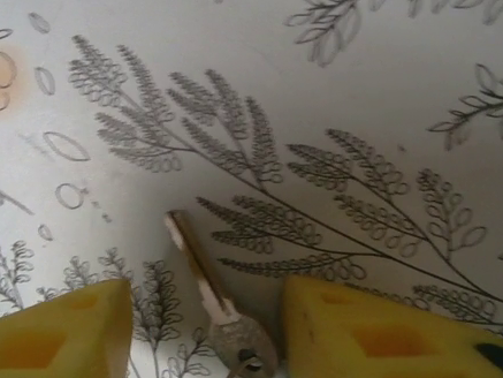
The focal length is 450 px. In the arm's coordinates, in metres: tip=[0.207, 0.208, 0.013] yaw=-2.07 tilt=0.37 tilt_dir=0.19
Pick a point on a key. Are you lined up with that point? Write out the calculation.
Key: pixel (239, 339)
Spot straight below the gripper: (211, 292)
Offset right in the picture ≈ 0.006 m
Offset up in the picture ≈ -0.009 m
Picture right, in the arm's axes = (cos(yaw), sin(yaw)) = (cos(-2.07), sin(-2.07)) = (-0.479, -0.878)
Picture up, in the arm's axes = (-sin(yaw), cos(yaw)) = (0.878, -0.479)
Move = offset right × picture right + offset up × picture up = 0.006 × (-0.479, -0.878) + (-0.009) × (0.878, -0.479) = (-0.011, -0.001) m
New position = tip + move = (0.207, 0.208) + (-0.011, -0.001) = (0.196, 0.207) m
Length of the move = √((-0.011)² + (-0.001)²) = 0.011 m
Lined up (within 0.02 m)? 0.011 < 0.02, so yes
